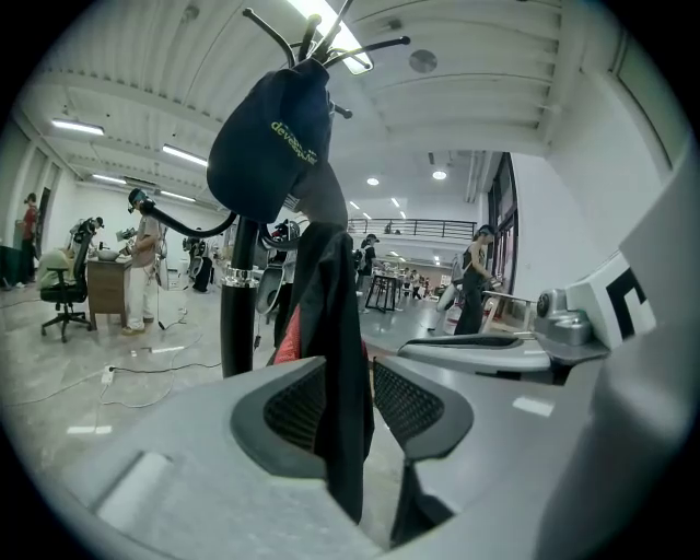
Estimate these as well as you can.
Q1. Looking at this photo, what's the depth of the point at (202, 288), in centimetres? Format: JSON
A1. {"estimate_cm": 308.4}

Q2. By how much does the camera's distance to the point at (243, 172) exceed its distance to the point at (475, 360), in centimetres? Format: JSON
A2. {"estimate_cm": 6.6}

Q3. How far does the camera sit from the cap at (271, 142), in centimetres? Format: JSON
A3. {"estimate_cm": 13.8}

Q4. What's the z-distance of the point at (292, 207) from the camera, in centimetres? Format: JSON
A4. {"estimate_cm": 26.7}

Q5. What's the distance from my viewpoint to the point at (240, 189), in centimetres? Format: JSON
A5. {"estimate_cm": 15.3}

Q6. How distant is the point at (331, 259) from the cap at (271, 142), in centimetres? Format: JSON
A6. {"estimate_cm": 14.6}

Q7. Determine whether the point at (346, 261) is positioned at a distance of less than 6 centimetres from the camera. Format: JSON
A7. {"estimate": false}

